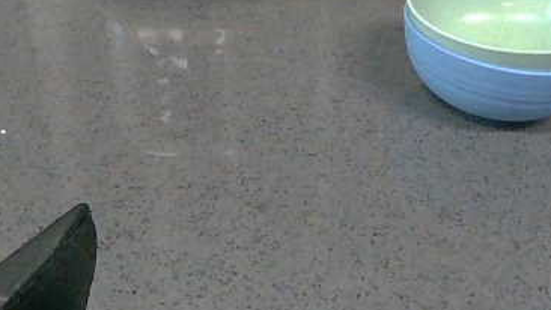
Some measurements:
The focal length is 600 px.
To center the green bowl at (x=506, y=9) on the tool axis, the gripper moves 15.7 centimetres right and 9.4 centimetres down.
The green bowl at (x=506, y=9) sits 38.7 centimetres from the gripper's fingertips.
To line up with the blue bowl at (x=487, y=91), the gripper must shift right.
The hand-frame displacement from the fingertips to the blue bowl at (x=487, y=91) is 11.1 centimetres right, 10.3 centimetres down and 23.2 centimetres forward.
